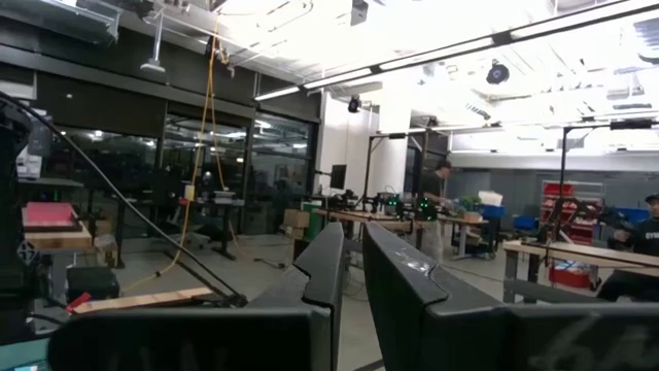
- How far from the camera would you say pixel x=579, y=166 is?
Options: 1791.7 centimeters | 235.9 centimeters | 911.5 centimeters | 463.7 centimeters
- 463.7 centimeters
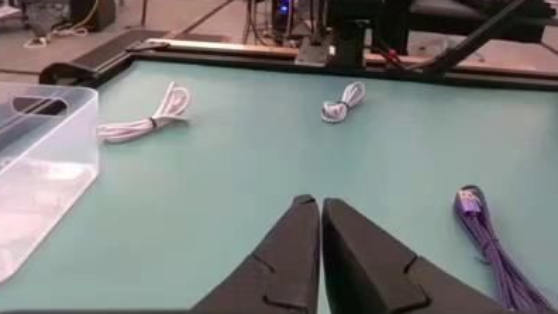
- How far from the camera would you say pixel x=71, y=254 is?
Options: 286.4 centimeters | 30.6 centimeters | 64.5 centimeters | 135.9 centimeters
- 30.6 centimeters
